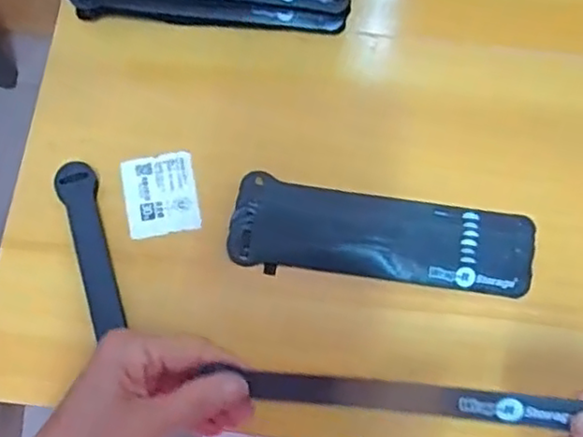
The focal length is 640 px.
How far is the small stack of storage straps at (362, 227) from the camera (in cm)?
42.8
